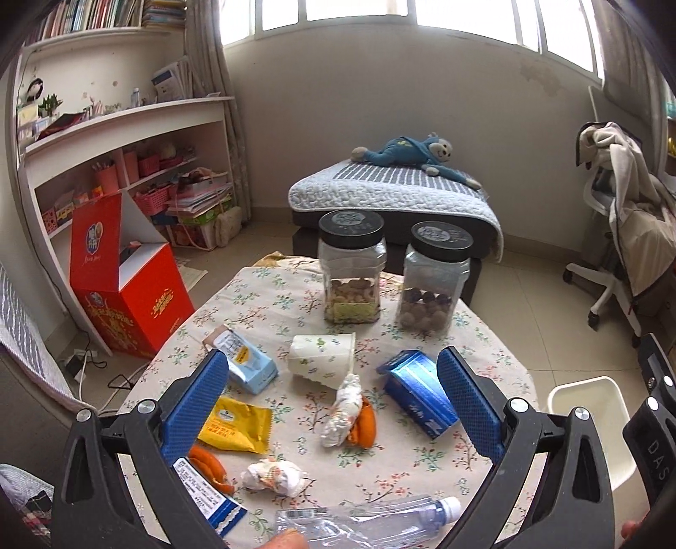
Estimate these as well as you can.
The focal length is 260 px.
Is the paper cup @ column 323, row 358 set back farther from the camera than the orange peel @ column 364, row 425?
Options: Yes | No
Yes
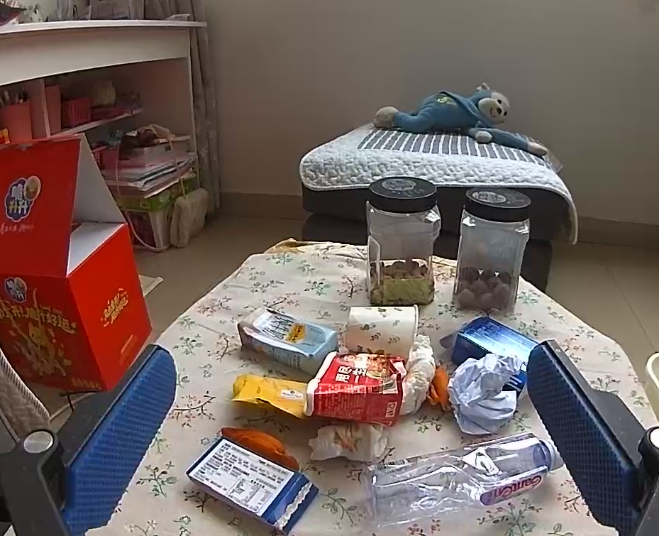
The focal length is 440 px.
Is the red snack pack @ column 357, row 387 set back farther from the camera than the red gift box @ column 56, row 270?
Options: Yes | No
No
